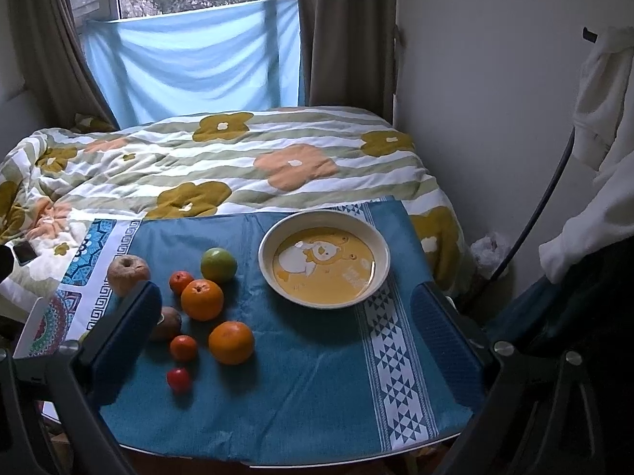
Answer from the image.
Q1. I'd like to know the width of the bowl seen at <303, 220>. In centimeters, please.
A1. 19.9

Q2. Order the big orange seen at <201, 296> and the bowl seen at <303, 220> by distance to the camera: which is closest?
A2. big orange

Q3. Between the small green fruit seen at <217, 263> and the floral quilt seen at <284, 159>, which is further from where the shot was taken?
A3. floral quilt

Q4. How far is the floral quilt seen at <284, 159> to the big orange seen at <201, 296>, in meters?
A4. 0.755

